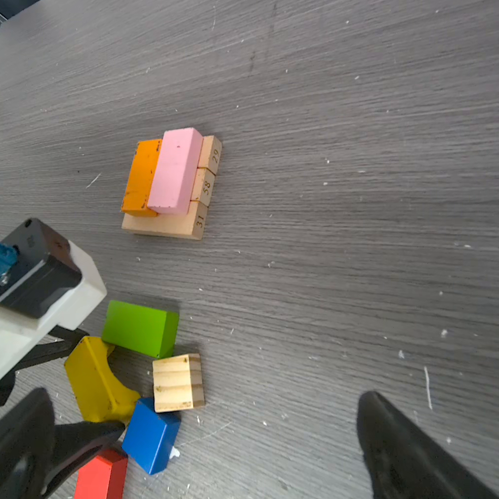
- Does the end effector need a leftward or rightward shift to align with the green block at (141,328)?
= left
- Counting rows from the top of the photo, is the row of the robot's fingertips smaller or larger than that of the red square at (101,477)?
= smaller
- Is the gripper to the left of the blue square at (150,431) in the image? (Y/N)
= N
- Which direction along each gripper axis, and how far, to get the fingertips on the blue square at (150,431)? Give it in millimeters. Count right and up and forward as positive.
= (-32, -120, 69)
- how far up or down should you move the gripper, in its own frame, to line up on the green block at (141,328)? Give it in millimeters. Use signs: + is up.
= -87
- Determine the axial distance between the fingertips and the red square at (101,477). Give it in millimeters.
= 63
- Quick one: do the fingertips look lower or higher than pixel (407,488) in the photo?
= higher
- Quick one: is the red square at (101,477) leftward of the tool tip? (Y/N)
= Y
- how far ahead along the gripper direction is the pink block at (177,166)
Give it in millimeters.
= 175
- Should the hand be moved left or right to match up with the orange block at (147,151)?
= left
